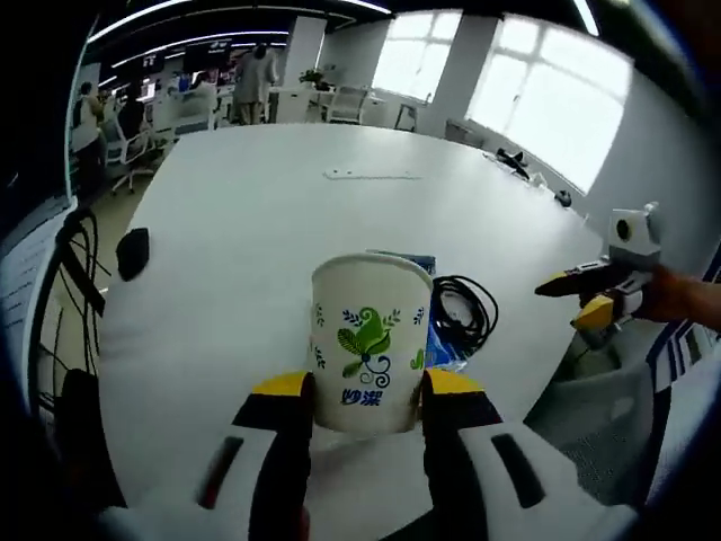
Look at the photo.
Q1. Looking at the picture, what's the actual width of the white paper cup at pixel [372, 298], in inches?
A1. 2.1 in

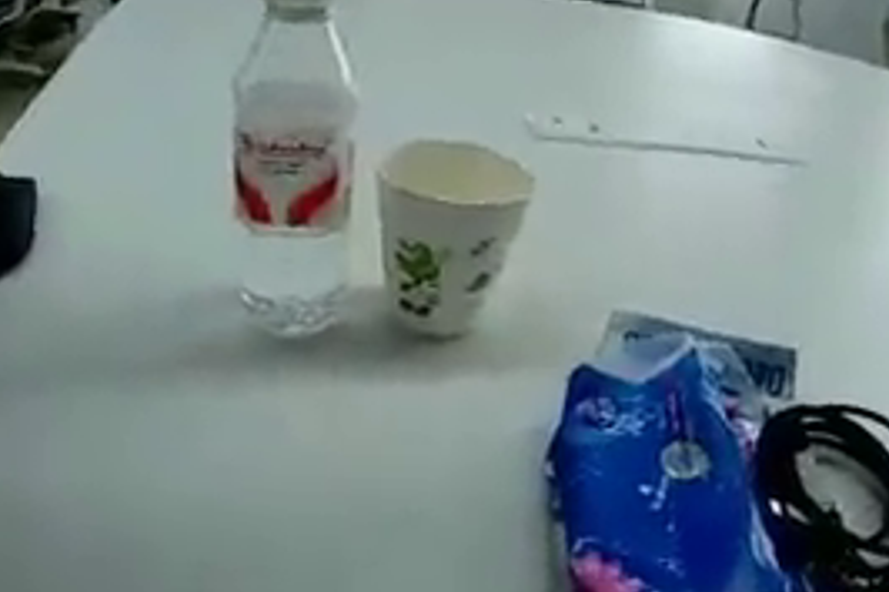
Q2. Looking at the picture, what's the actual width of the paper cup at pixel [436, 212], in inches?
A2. 2.3 in

